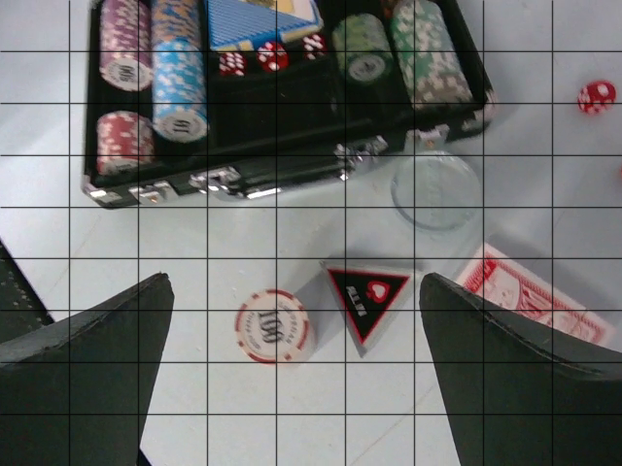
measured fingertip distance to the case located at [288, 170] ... 0.164 m
